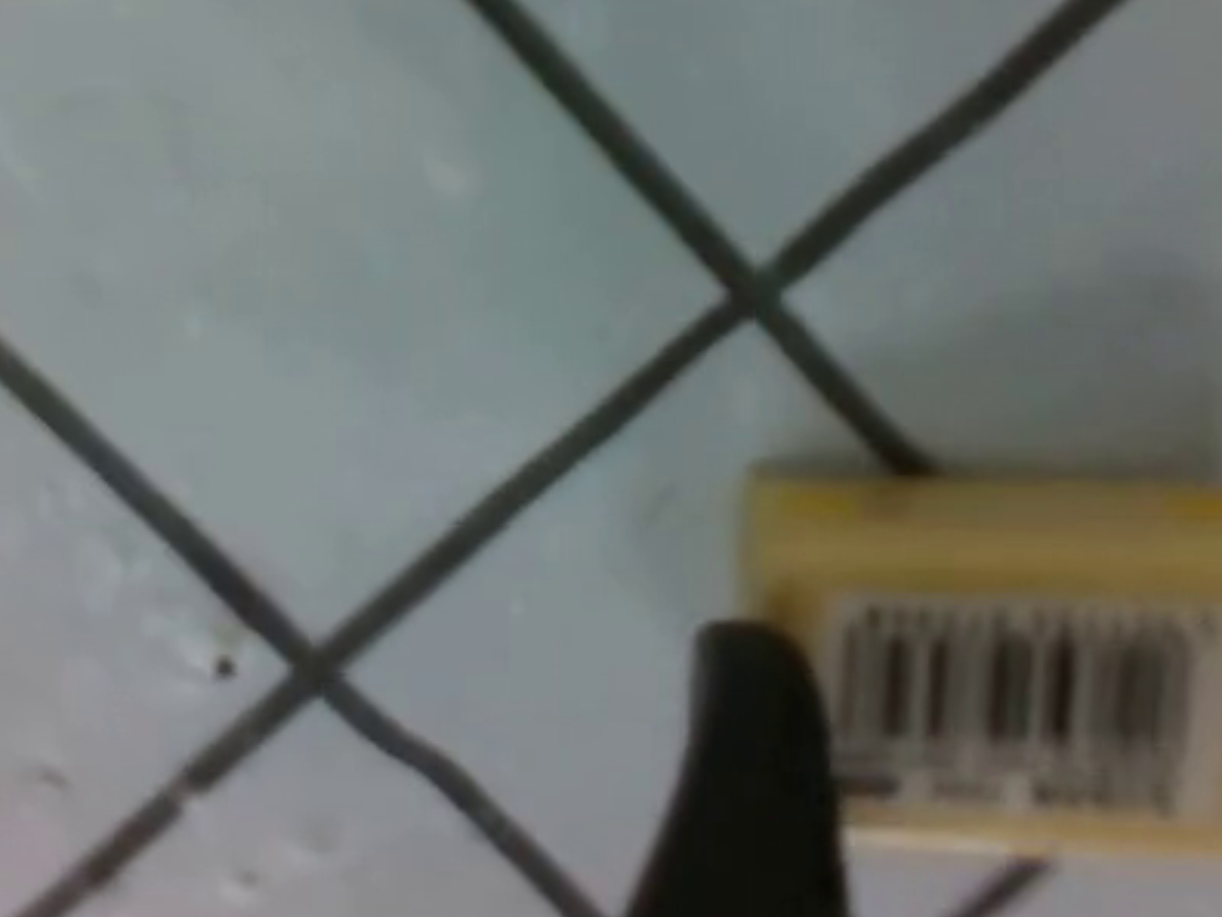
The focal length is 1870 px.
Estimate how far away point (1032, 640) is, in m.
0.128
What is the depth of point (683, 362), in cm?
13.6
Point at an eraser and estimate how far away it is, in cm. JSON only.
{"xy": [1016, 702], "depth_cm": 12.9}
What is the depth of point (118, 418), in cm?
13.5
